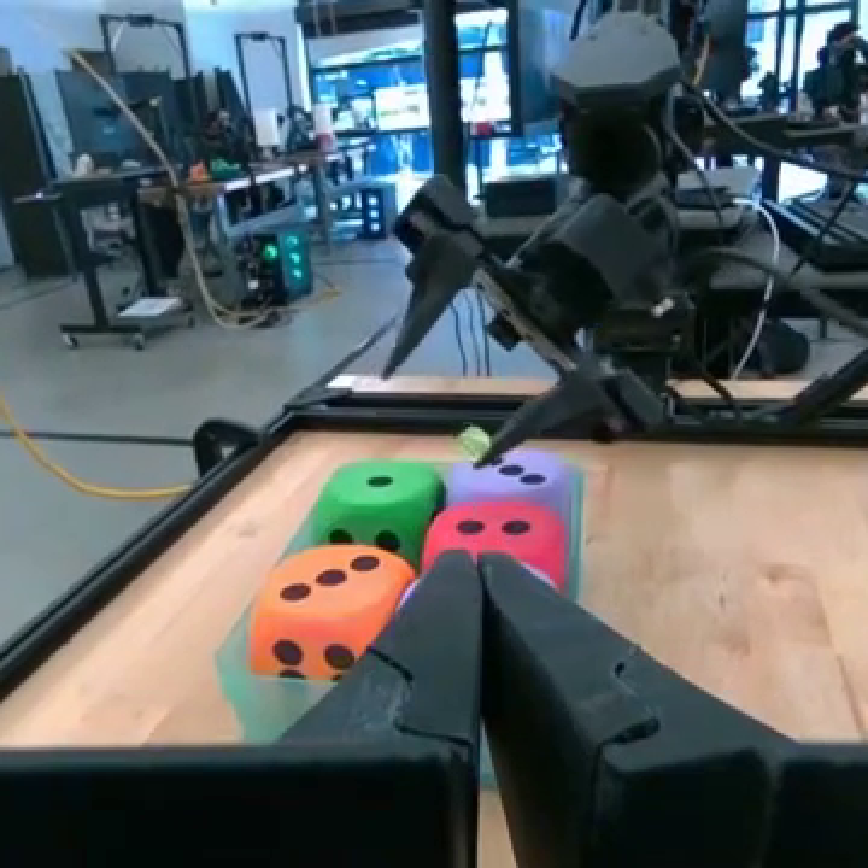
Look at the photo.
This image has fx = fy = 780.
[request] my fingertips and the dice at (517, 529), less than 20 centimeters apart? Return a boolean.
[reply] False
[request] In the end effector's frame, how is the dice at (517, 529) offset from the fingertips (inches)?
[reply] Right by 2.2 inches, down by 5.9 inches, forward by 12.6 inches.
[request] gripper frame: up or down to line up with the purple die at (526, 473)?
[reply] Down.
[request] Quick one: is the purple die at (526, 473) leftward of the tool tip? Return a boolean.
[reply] False
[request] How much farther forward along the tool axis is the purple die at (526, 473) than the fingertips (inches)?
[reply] 15.5 inches.
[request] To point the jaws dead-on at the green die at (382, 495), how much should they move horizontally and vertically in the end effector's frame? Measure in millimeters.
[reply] Left by 25 millimeters, down by 156 millimeters.
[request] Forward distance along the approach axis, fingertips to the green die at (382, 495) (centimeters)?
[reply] 38.2 centimeters.
